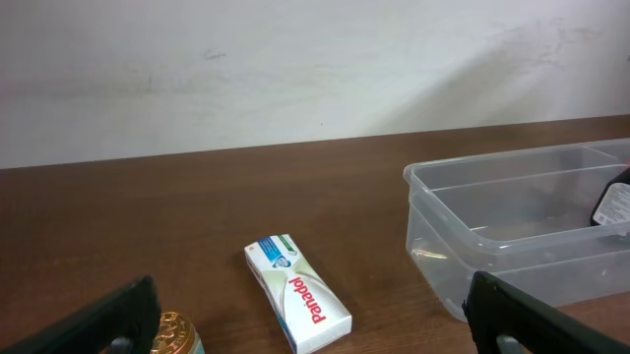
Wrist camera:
distance, fingertips to the white Panadol box at (297, 291):
19 centimetres
end effector tip to the gold-capped jar at (175, 335) distance:
17 centimetres
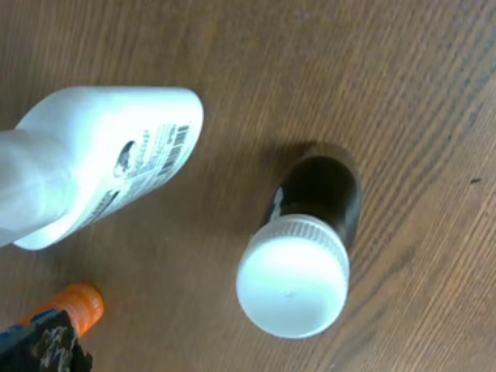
distance, fingertips to the white spray bottle at (47, 179):
8 centimetres
end effector tip to the white cap at (302, 259) distance:
2 centimetres
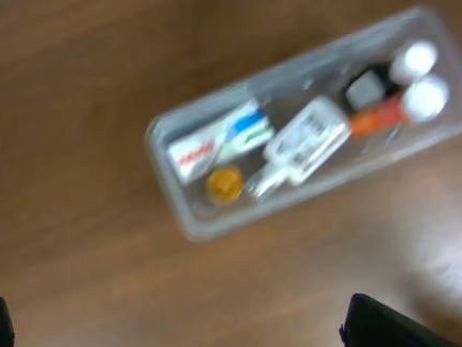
distance, fingertips to the container at (192, 226):
35 centimetres
